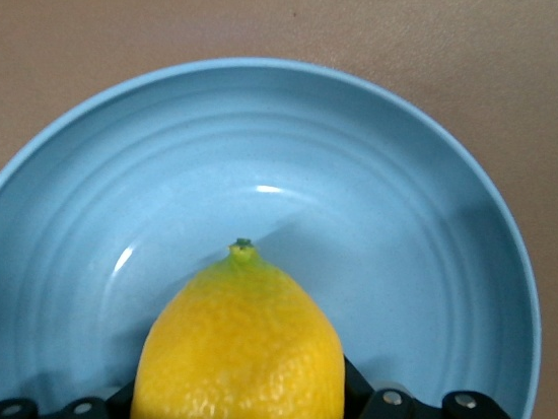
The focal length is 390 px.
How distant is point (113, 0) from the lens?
0.441 feet

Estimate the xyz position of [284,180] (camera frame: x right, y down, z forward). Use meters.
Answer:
(0.002, -0.011, 0.144)

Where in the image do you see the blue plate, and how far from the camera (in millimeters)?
(411,220), 146 millimeters

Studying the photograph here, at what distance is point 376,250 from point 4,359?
13.2 cm

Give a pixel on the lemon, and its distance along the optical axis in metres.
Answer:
[239, 355], 0.092 metres

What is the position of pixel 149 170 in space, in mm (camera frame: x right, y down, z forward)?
(-45, -13, 136)

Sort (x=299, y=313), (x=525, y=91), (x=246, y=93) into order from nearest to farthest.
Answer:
(x=299, y=313) < (x=246, y=93) < (x=525, y=91)

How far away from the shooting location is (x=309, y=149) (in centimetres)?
14.1

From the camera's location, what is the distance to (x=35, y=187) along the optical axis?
11.8cm

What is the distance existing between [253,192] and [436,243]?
71mm

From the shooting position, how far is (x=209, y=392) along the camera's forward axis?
0.289ft

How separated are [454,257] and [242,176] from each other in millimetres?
83

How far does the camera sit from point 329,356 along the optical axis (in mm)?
104

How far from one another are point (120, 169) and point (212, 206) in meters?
0.033

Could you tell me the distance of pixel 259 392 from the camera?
88 mm

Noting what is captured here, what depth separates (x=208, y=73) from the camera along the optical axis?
11.7 centimetres

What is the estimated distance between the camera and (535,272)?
15.9cm

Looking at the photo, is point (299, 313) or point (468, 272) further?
point (468, 272)

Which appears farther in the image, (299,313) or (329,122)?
(329,122)
